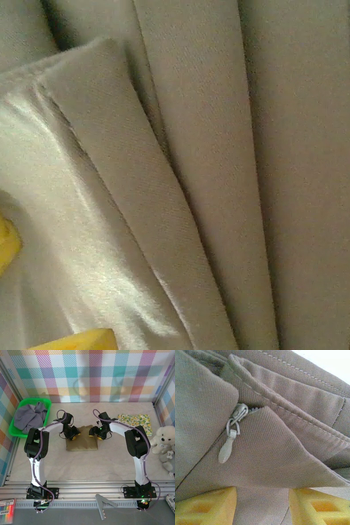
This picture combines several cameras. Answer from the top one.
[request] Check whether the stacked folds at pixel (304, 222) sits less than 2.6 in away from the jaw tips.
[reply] yes
